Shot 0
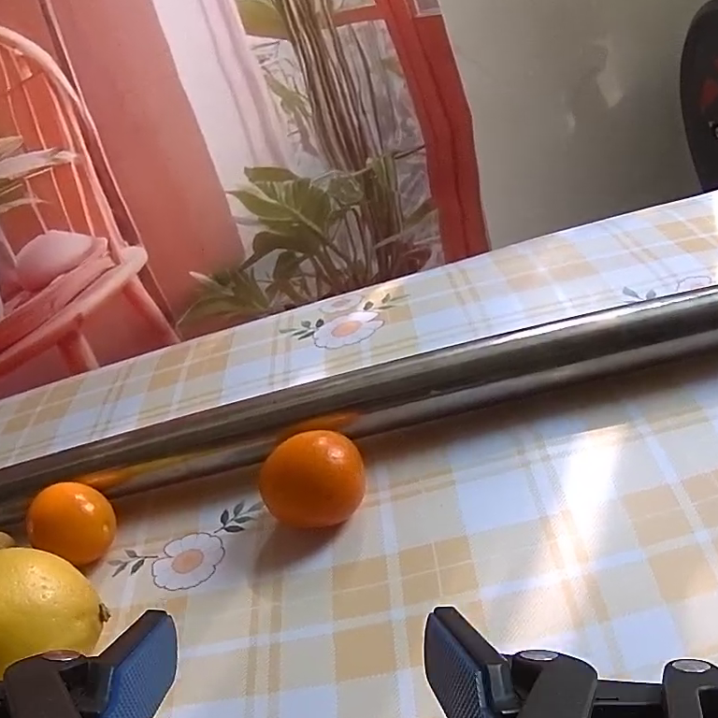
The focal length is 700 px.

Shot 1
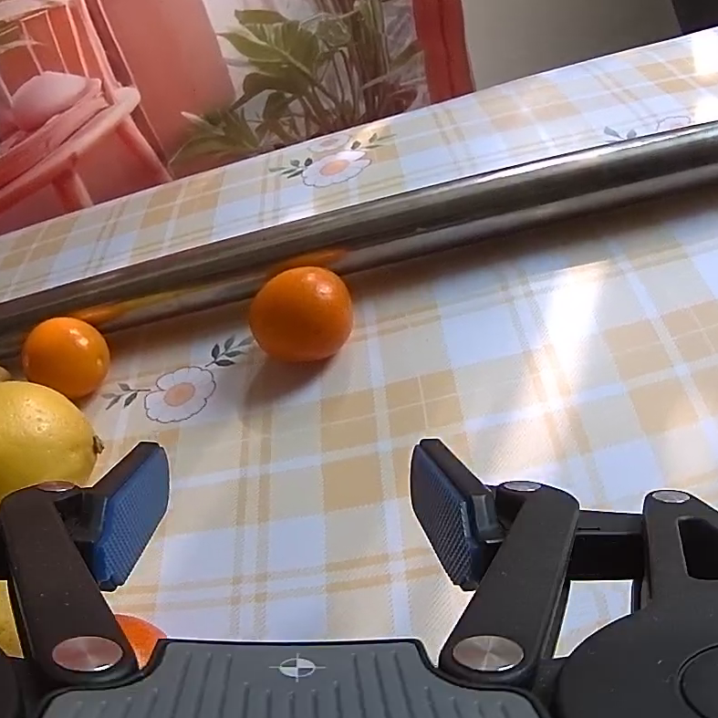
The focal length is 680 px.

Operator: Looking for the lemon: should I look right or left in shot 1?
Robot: left
